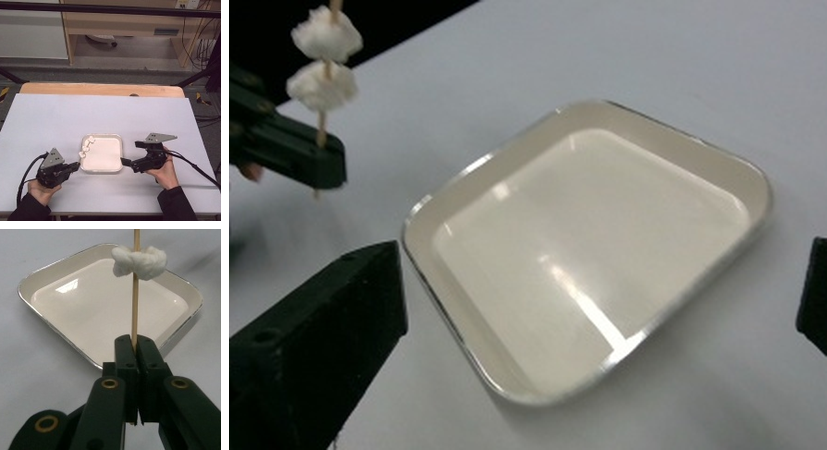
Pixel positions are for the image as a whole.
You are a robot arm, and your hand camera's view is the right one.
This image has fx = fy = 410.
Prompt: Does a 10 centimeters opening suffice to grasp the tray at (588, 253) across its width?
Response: no

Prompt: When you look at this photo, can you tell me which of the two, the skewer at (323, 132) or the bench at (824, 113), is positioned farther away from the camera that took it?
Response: bench

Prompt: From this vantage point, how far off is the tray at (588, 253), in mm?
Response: 198

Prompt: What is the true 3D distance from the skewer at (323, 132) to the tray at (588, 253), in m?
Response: 0.139

